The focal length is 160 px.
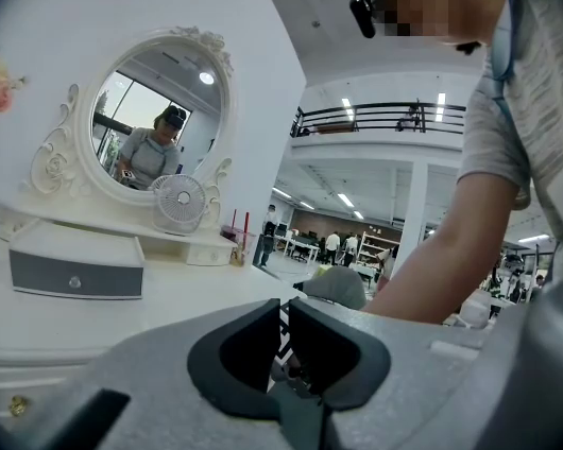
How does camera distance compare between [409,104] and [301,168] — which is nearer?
[409,104]

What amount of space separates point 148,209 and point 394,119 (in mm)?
3664

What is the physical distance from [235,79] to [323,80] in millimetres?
4411

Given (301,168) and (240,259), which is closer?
(240,259)

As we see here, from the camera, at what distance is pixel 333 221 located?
199.47 inches

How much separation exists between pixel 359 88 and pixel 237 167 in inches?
191.51

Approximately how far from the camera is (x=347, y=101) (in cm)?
364.4

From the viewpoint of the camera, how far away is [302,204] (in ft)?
15.92

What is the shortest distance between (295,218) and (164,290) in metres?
4.86

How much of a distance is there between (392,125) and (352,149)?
1.05 m

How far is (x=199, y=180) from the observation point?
545 millimetres

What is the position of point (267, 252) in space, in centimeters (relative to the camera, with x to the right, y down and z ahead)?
(-34.3, 64.9, 379.0)

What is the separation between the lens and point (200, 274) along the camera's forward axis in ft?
1.47

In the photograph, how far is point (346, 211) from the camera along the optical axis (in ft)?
15.40

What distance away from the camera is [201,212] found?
0.49 m

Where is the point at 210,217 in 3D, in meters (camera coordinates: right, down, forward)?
(-0.286, -0.032, 0.618)

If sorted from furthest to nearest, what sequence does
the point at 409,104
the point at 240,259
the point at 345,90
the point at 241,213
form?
the point at 345,90 → the point at 409,104 → the point at 241,213 → the point at 240,259

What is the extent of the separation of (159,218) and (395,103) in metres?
3.93

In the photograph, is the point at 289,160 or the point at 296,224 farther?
the point at 296,224

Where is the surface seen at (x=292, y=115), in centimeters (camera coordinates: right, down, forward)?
(7.0, -70.7, 90.6)

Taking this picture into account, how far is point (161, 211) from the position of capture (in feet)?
1.29

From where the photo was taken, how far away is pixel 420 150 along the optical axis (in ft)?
5.91

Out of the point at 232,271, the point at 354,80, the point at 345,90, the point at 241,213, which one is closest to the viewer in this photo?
the point at 232,271
